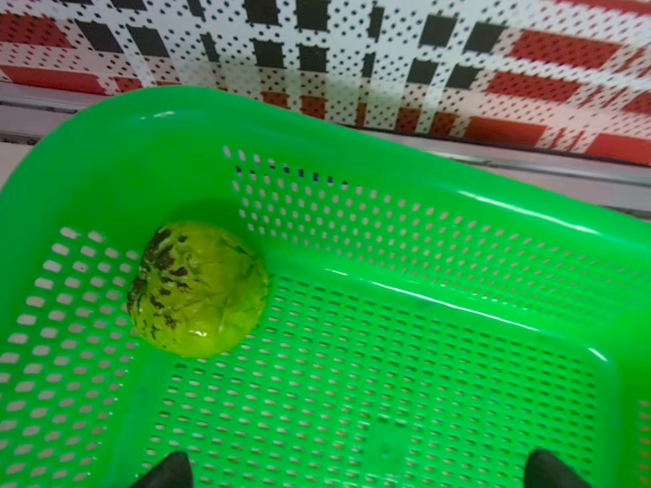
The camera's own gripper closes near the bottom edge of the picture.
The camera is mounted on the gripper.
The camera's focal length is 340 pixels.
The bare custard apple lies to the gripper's left.
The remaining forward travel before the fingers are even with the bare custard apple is 8.1 centimeters.
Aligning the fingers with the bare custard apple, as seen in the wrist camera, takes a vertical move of 0.9 centimeters up.
